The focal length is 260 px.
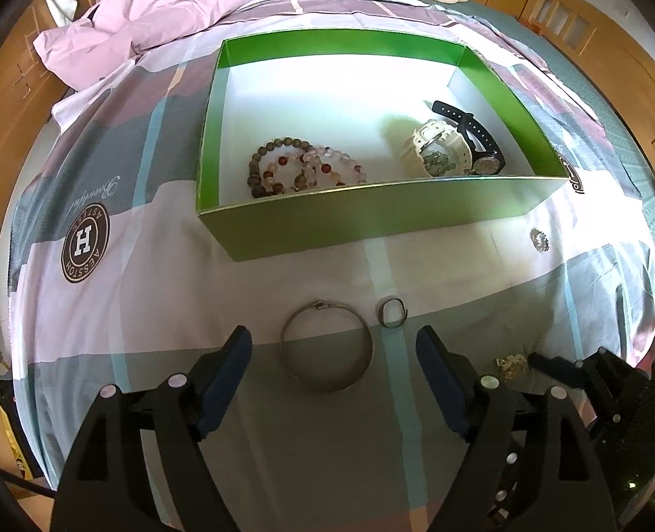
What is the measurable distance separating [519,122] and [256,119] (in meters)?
0.26

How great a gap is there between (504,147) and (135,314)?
1.215 feet

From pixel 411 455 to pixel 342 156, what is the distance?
0.24 m

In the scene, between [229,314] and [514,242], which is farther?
[514,242]

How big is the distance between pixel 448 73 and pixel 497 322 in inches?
11.72

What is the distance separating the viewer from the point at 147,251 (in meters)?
0.17

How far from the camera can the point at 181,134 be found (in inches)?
8.45

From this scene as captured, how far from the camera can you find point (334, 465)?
0.14m

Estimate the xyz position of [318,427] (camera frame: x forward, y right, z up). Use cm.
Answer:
(14.8, -0.6, -10.5)

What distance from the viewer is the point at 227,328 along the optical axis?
0.17m

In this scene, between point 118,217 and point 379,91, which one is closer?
point 118,217

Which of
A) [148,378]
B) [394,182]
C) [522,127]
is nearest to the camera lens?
[394,182]

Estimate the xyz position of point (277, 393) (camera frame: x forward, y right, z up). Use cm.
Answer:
(15.4, -3.3, -8.2)

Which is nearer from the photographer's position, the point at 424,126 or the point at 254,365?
the point at 254,365

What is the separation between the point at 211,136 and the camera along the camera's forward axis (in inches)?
5.69

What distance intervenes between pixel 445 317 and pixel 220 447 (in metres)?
0.18

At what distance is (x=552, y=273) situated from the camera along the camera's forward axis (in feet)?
0.63

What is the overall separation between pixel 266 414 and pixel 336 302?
9.0cm

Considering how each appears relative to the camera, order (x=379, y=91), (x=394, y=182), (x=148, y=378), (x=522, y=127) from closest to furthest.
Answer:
(x=394, y=182), (x=148, y=378), (x=522, y=127), (x=379, y=91)

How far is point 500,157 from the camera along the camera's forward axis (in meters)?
0.19

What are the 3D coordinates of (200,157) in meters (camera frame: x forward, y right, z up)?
(0.123, -0.070, 0.059)

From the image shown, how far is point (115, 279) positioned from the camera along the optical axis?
166 mm

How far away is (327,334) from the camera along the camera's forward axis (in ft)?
0.55
